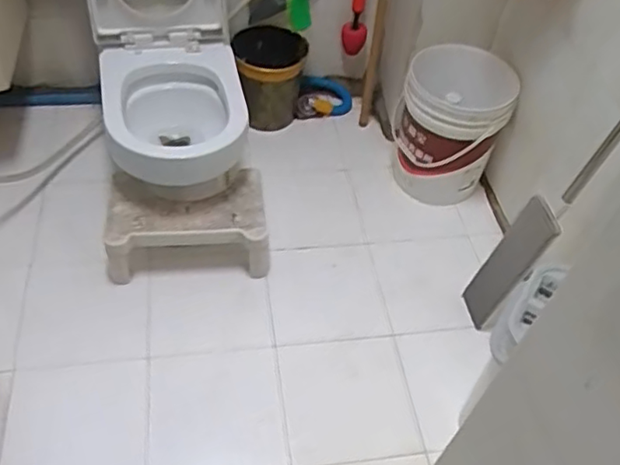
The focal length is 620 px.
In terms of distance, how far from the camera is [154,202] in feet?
5.20

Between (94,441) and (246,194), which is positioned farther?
(246,194)

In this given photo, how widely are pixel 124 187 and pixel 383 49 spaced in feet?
3.48

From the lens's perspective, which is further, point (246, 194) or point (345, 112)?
point (345, 112)

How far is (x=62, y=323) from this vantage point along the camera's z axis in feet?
5.10

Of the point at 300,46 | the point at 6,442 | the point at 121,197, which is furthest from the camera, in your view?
the point at 300,46

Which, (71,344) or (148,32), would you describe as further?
(148,32)

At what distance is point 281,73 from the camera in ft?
6.79

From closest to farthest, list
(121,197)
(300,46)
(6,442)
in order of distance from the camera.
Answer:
(6,442), (121,197), (300,46)

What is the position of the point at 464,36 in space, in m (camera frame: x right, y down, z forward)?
(0.483, -0.612, 1.918)

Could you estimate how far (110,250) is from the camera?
4.967 feet

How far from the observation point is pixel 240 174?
1704 millimetres

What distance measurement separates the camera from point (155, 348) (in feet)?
4.98

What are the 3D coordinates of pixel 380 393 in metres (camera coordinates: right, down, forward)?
(0.178, 0.406, 1.548)

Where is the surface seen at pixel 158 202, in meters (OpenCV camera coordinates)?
(-0.390, -0.077, 1.581)

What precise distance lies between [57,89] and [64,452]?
1230 mm

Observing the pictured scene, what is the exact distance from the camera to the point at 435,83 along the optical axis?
6.146ft

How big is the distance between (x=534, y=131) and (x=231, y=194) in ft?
2.81

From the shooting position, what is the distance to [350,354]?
158.2 cm

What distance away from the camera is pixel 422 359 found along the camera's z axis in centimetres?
158.4

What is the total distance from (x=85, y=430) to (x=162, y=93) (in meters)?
0.89

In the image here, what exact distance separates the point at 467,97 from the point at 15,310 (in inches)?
54.98

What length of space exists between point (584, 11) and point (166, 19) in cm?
107.4
